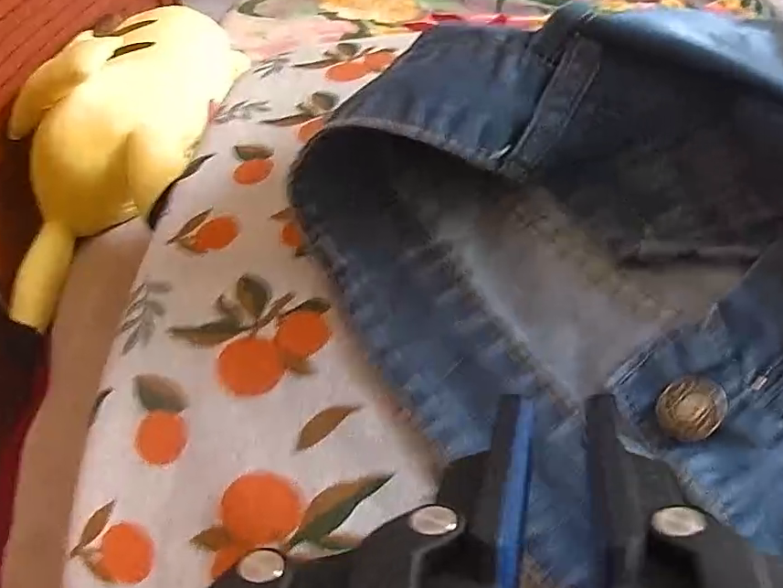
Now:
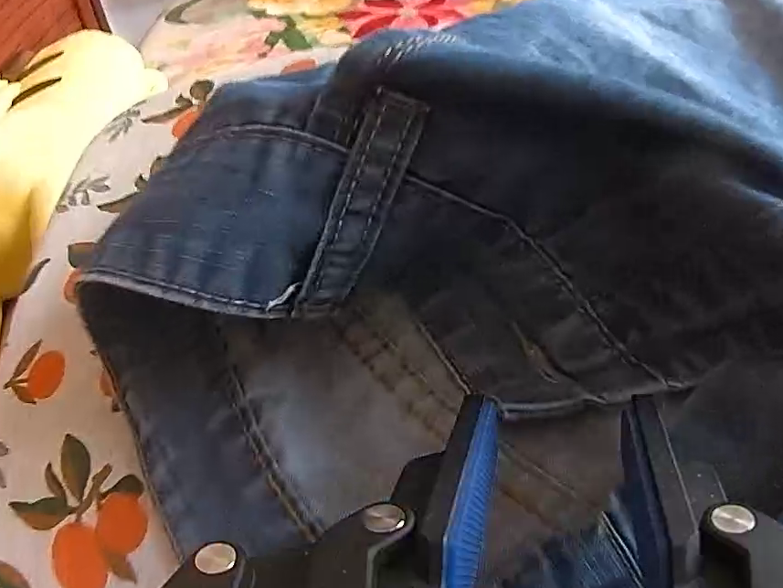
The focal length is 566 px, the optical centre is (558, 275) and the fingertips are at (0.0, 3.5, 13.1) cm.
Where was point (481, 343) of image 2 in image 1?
[613, 220]
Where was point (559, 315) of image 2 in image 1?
[667, 207]
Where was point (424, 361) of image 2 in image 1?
[571, 229]
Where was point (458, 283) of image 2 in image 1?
[598, 181]
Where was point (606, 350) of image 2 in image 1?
[699, 231]
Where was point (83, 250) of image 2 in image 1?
[250, 149]
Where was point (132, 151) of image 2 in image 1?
[284, 86]
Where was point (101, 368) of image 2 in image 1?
[286, 225]
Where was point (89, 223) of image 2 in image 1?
[250, 132]
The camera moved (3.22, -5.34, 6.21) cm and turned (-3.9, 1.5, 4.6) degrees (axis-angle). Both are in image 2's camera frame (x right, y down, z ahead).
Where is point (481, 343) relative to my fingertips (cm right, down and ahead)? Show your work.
Match in image 1: (613, 220)
Lens distortion: small
Without the rotation = (613, 220) rotated by (3.9, -1.5, -4.6) degrees = (592, 177)
Shift in y = 177 - 343 = -166 px
Pixels from centre = 177 - 275 = -98 px
Depth = (focal length × move down - pixels from centre × move ahead) / shift = (566 × (-5.34) - (-98) × 6.21) / (-166) = (-3022.44 - (-608.58)) / (-166) = -2413.86 / (-166) = 14.5 cm
Right of the camera = (x - centre x) × depth / focal length = (481 - 558) × 14.5 / 566 = -2.0 cm
Down from the camera = (y - centre y) × depth / focal length = (343 - 275) × 14.5 / 566 = 1.7 cm
Offset = (right, down, depth) - fingertips = (-2.0, 1.7, 14.5) - (0.0, 3.5, 13.1) = (-2.0, -1.8, 1.4) cm
Would closing now pinch that exact spot? no
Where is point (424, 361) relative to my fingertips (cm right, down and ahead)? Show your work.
Match in image 1: (571, 229)
Lens distortion: small
Without the rotation = (571, 229) rotated by (3.9, -1.5, -4.6) degrees = (551, 190)
Shift in y = 190 - 361 = -171 px
Pixels from centre = 190 - 275 = -85 px
Depth = (focal length × move down - pixels from centre × move ahead) / shift = (566 × (-5.34) - (-85) × 6.21) / (-171) = (-3022.44 - (-527.85)) / (-171) = -2494.59 / (-171) = 14.6 cm
Right of the camera ≈ -3.6 cm
Down from the camera ≈ 2.3 cm
Offset = (right, down, depth) - fingertips = (-3.6, 2.3, 14.6) - (0.0, 3.5, 13.1) = (-3.6, -1.2, 1.5) cm
Would closing now pinch that exact spot? no
